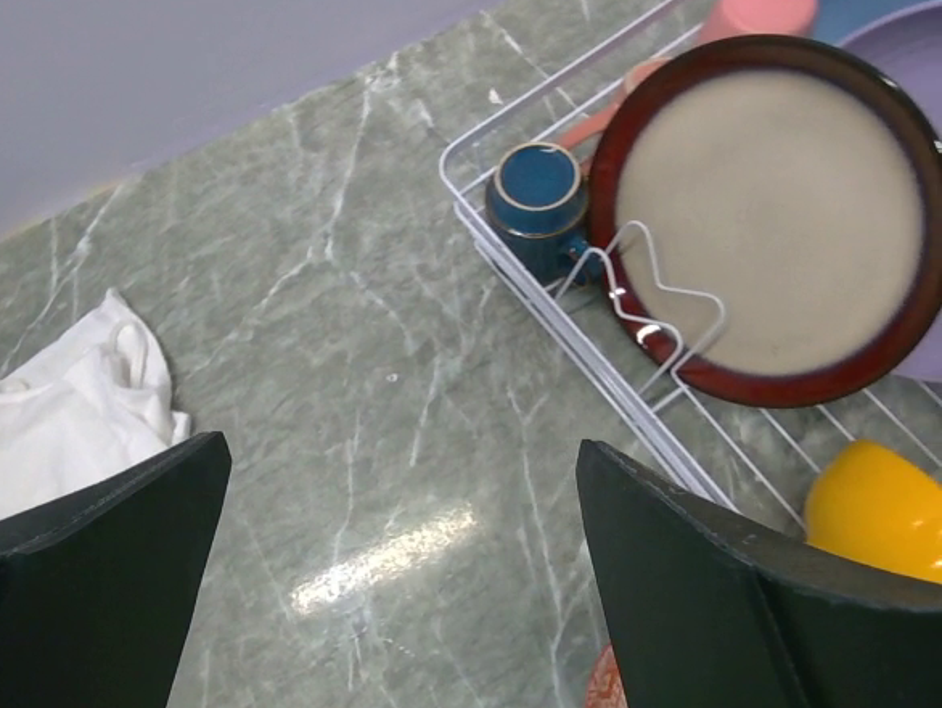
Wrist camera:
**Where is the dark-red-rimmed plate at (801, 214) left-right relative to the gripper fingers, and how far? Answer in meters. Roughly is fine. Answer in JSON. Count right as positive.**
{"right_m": 0.21}

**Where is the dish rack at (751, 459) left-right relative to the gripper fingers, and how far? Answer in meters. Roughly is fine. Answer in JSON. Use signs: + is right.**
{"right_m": 0.22}

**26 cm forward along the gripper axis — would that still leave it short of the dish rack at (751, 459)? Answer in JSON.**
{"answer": false}

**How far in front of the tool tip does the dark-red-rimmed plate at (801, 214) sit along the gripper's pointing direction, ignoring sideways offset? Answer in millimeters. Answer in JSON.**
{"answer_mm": 214}

